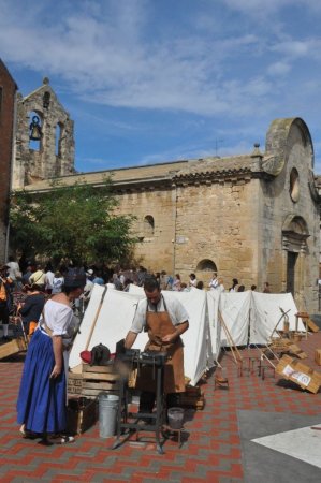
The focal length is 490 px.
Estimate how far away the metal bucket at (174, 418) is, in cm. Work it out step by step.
Opposite edges: (176, 407), (175, 429)
True size ≈ 25.9 cm
Size in pixels = √((176 − 175)² + (429 − 407)²) = 22 px
Distance from the camera = focal length × true size ÷ size in pixels = 490 × 25.9 ÷ 22 = 576.9 cm
